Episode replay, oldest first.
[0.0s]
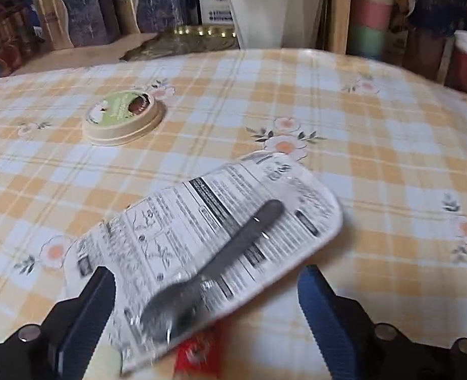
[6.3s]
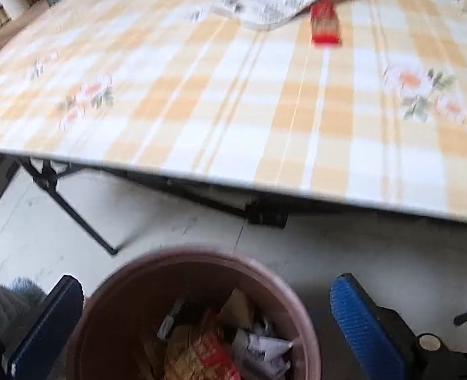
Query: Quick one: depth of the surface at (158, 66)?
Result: Roughly 0.255 m
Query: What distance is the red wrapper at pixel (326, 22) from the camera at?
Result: Roughly 0.239 m
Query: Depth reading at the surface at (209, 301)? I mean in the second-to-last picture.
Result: Roughly 0.153 m
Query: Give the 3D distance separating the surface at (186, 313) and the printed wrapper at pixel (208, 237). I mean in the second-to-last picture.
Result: Roughly 0.046 m
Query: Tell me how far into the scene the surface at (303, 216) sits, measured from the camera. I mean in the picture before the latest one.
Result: Roughly 0.168 m
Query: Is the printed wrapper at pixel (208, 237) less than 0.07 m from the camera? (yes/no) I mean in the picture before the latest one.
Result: No
